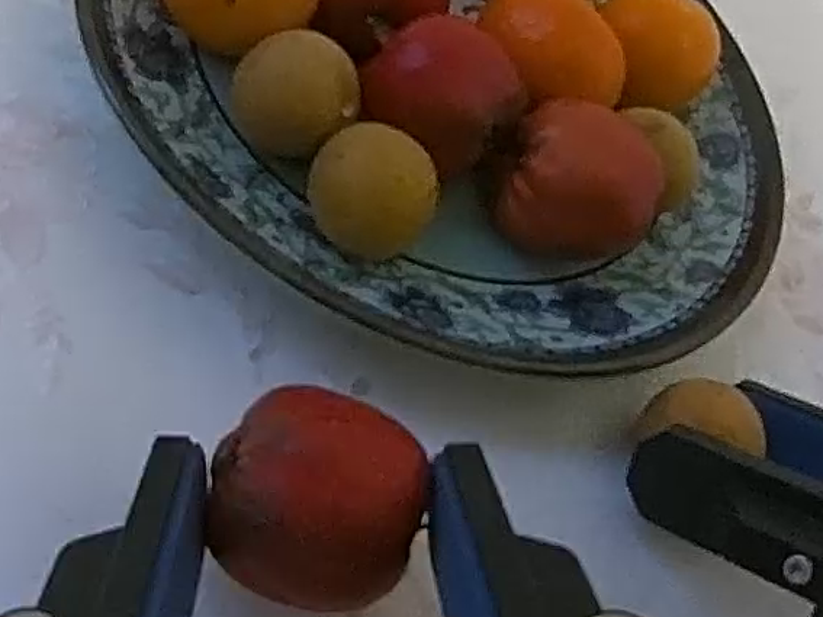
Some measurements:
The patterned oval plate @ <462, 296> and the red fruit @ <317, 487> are 6.8 cm apart.
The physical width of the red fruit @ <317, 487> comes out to 2.8 cm.
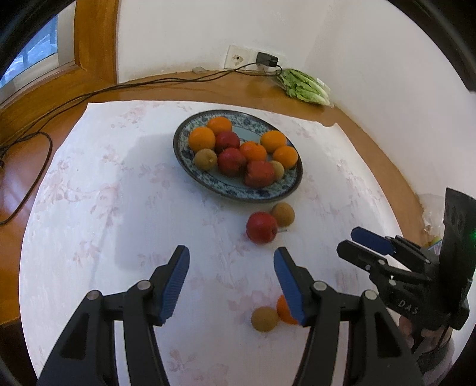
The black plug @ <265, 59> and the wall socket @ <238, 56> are 8.9 cm apart.
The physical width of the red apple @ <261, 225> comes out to 3.0 cm.
